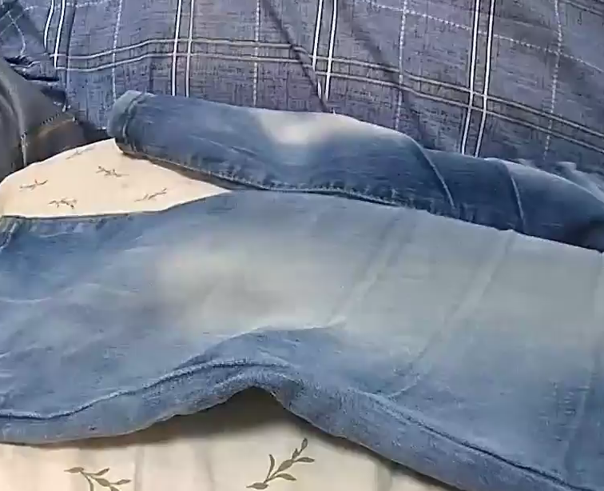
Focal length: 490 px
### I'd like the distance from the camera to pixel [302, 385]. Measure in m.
approx. 0.150 metres

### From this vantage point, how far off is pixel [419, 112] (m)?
approx. 0.440 metres

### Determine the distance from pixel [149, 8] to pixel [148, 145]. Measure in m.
approx. 0.233 metres

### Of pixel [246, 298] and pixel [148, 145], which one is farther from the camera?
pixel [148, 145]

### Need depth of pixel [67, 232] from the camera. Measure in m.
approx. 0.223 metres

